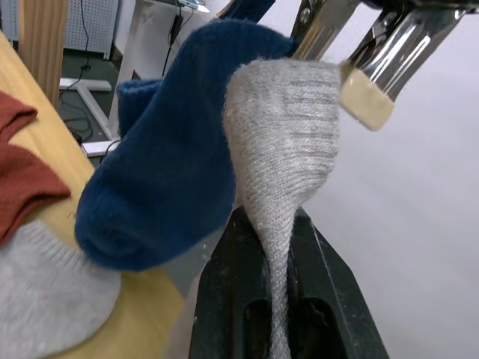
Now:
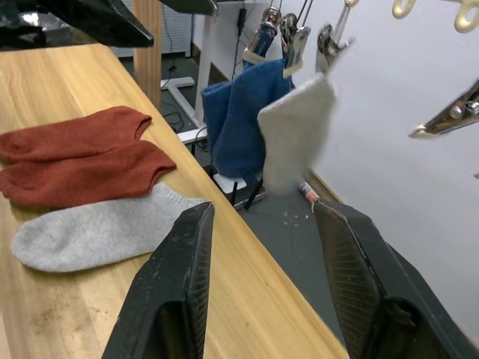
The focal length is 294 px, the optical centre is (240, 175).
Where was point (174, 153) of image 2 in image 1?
[68, 171]
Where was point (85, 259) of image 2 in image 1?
out of view
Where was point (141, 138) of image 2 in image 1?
[12, 142]
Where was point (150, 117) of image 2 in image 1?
[34, 110]
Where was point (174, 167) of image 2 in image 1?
[66, 196]
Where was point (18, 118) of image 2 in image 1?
out of view
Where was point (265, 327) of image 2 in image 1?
out of view
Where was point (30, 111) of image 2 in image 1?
out of view
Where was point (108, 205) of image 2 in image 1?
out of view
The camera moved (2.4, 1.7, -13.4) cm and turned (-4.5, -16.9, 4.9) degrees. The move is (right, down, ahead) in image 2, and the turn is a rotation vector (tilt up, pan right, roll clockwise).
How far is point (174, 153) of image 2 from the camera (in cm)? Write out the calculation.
Same point in image 1: (68, 171)
Lens distortion: small
Without the rotation = (68, 171) rotated by (4.5, 16.9, -4.9) degrees = (169, 159)
Disparity in y = 159 − 153 = 6 px, too small to triangulate
Depth by eye ≈ 44.5 cm
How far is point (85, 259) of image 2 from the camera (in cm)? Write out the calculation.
Same point in image 1: out of view, so can't triangulate
Depth by eye ≈ 30.6 cm
